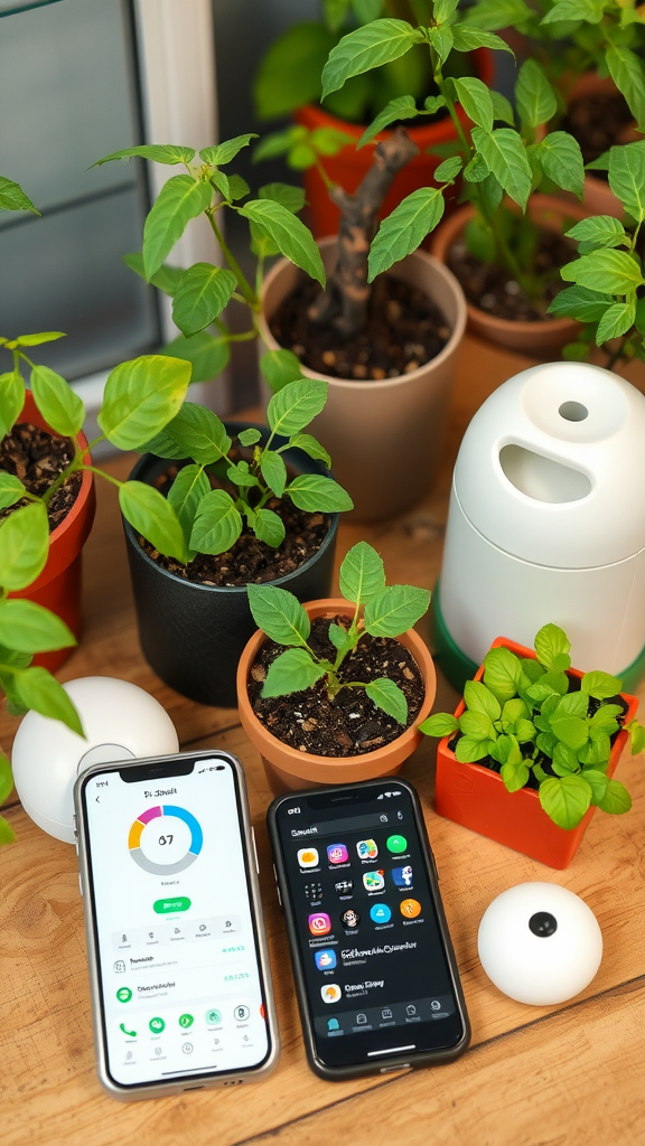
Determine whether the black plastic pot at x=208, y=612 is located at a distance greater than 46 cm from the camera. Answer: yes
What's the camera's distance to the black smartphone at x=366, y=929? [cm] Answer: 73.9 cm
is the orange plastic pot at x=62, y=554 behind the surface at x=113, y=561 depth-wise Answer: no
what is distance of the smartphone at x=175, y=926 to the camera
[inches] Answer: 28.9 in
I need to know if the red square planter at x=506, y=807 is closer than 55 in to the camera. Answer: yes
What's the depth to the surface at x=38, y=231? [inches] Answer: 33.4 in
